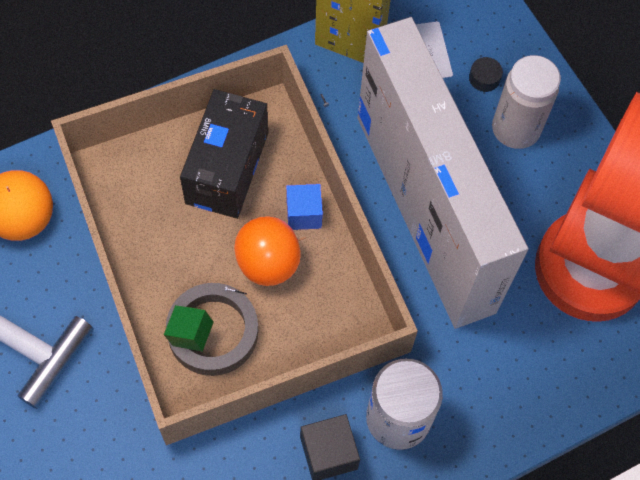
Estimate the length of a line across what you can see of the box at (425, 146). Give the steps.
True size ≈ 34.5 cm
Edges: (372, 30), (499, 306)
Size in pixels = sqrt((499 - 372)^2 + (306 - 30)^2) = 304 px
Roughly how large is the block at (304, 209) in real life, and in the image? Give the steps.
True size ≈ 5.2 cm
Edges: (303, 185), (305, 228)
Size in pixels = sqrt((305 - 303)^2 + (228 - 185)^2) = 43 px
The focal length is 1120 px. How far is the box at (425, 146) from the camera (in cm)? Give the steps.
Depth = focal length * true size / size in pixels = 1120 * 34.5 / 304 = 127.1 cm
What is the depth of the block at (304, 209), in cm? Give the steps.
Depth = focal length * true size / size in pixels = 1120 * 5.2 / 43 = 135.4 cm
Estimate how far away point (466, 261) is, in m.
1.184
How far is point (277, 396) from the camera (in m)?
1.255
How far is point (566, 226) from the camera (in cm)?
121.4
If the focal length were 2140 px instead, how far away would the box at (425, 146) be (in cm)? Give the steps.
Depth = focal length * true size / size in pixels = 2140 * 34.5 / 304 = 242.9 cm
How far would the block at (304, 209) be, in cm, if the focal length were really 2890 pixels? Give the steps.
Depth = focal length * true size / size in pixels = 2890 * 5.2 / 43 = 349.5 cm
